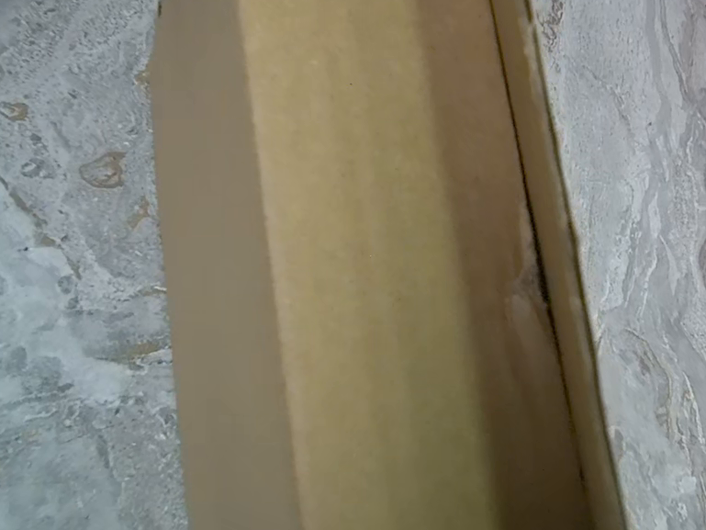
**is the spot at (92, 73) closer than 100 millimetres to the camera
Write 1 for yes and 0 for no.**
0

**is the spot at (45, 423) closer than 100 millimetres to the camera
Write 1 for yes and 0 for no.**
0

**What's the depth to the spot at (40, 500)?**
I'd estimate 222 millimetres.

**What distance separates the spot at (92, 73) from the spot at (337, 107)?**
Somewhere around 184 millimetres.

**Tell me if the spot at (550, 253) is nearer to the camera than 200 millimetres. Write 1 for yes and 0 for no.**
1

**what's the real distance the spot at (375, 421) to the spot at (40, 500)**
They're about 167 millimetres apart.

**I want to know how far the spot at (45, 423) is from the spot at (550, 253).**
Around 188 millimetres, point to point.

